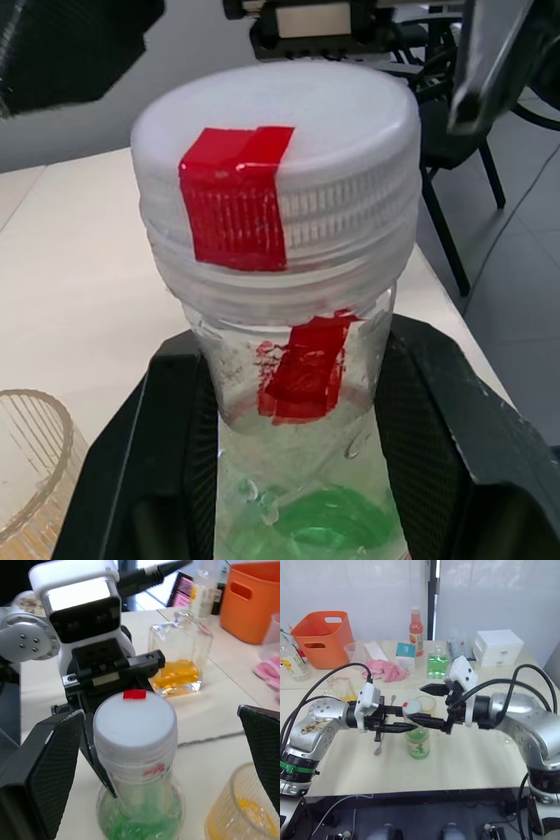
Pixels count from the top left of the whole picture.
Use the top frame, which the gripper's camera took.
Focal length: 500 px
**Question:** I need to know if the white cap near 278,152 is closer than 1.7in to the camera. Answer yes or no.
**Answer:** no

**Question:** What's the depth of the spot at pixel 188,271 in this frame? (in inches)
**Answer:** roughly 2.4in

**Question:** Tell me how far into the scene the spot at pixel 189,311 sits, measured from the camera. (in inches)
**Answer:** roughly 2.7in

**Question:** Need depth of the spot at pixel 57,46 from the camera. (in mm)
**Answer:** roughly 84mm

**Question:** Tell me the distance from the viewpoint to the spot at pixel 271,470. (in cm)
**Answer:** roughly 9.1cm

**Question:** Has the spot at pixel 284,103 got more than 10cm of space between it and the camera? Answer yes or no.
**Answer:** no

